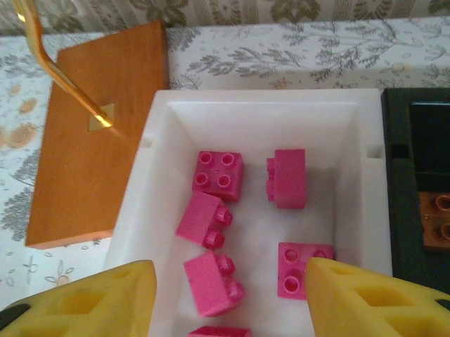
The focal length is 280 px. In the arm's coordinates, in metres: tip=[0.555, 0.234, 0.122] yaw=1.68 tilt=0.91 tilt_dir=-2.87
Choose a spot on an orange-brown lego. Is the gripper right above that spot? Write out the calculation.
Orange-brown lego: pixel (436, 221)
Where the gripper would land: (260, 286)
Error right in the picture ~ 0.104 m
Error up in the picture ~ 0.030 m
Picture right, in the arm's axes = (cos(yaw), sin(yaw)) = (cos(1.68), sin(1.68)) = (-0.109, 0.994)
Picture up, in the arm's axes = (-sin(yaw), cos(yaw)) = (-0.994, -0.109)
Move = error right * picture right + error up * picture up = 0.104 * (-0.109, 0.994) + 0.030 * (-0.994, -0.109) = (-0.041, 0.100) m
Goal = tip + move = (0.555, 0.234) + (-0.041, 0.100) = (0.514, 0.334) m
Distance to move = sqrt((-0.041)**2 + 0.100**2) = 0.108 m
Lined up (within 0.02 m)? 0.108 >= 0.02, so no
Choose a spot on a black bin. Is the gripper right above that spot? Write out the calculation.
Black bin: pixel (415, 119)
Where the gripper would land: (260, 286)
Error right in the picture ~ 0.087 m
Error up in the picture ~ 0.069 m
Picture right, in the arm's axes = (cos(yaw), sin(yaw)) = (cos(1.68), sin(1.68)) = (-0.109, 0.994)
Picture up, in the arm's axes = (-sin(yaw), cos(yaw)) = (-0.994, -0.109)
Move = error right * picture right + error up * picture up = 0.087 * (-0.109, 0.994) + 0.069 * (-0.994, -0.109) = (-0.078, 0.079) m
Goal = tip + move = (0.555, 0.234) + (-0.078, 0.079) = (0.477, 0.313) m
Distance to move = sqrt((-0.078)**2 + 0.079**2) = 0.111 m
Lined up (within 0.02 m)? 0.111 >= 0.02, so no
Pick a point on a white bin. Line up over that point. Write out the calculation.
White bin: pixel (260, 102)
Where the gripper would land: (260, 286)
Error right in the picture ~ 0.014 m
Error up in the picture ~ 0.085 m
Picture right, in the arm's axes = (cos(yaw), sin(yaw)) = (cos(1.68), sin(1.68)) = (-0.109, 0.994)
Picture up, in the arm's axes = (-sin(yaw), cos(yaw)) = (-0.994, -0.109)
Move = error right * picture right + error up * picture up = 0.014 * (-0.109, 0.994) + 0.085 * (-0.994, -0.109) = (-0.086, 0.005) m
Goal = tip + move = (0.555, 0.234) + (-0.086, 0.005) = (0.469, 0.239) m
Distance to move = sqrt((-0.086)**2 + 0.005**2) = 0.086 m
Lined up to begin with (within 0.02 m)? 0.086 >= 0.02, so no
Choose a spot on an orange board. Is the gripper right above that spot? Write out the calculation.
Orange board: pixel (91, 140)
Where the gripper would land: (260, 286)
Error right in the picture ~ -0.136 m
Error up in the picture ~ 0.119 m
Picture right, in the arm's axes = (cos(yaw), sin(yaw)) = (cos(1.68), sin(1.68)) = (-0.109, 0.994)
Picture up, in the arm's axes = (-sin(yaw), cos(yaw)) = (-0.994, -0.109)
Move = error right * picture right + error up * picture up = -0.136 * (-0.109, 0.994) + 0.119 * (-0.994, -0.109) = (-0.103, -0.148) m
Goal = tip + move = (0.555, 0.234) + (-0.103, -0.148) = (0.452, 0.086) m
Distance to move = sqrt((-0.103)**2 + (-0.148)**2) = 0.180 m
Lined up (within 0.02 m)? 0.180 >= 0.02, so no
